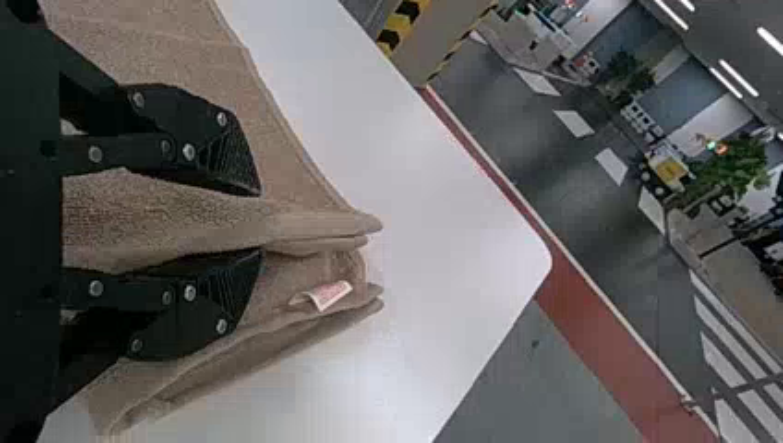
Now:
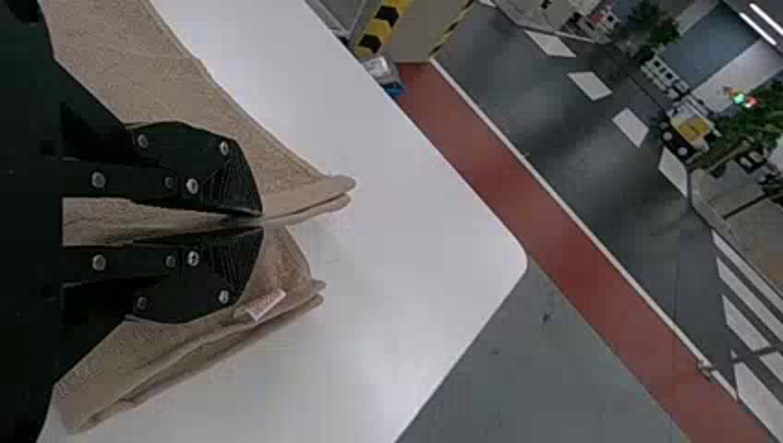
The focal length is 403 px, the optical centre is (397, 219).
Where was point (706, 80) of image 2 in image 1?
[680, 127]
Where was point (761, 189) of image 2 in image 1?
[731, 232]
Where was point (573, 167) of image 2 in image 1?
[558, 199]
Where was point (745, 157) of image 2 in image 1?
[716, 201]
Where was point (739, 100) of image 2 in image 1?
[711, 146]
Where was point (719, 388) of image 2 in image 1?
[701, 424]
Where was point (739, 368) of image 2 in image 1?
[719, 404]
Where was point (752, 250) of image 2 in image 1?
[725, 289]
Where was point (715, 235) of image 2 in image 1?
[692, 274]
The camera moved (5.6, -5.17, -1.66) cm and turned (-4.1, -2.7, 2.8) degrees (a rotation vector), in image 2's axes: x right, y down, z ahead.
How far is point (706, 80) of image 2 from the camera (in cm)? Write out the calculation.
Same point in image 1: (680, 127)
Lens distortion: small
Corrected for the turn = (680, 127) rotated by (4.1, 2.7, -2.8) degrees = (710, 77)
Parallax in x = 710 - 706 = 4 px, too small to triangulate
Depth ≈ 738.5 cm
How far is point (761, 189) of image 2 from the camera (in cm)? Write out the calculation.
Same point in image 1: (731, 232)
Lens distortion: small
Corrected for the turn = (731, 232) rotated by (4.1, 2.7, -2.8) degrees = (765, 186)
Parallax in x = 765 - 761 = 4 px, too small to triangulate
Depth ≈ 639.3 cm
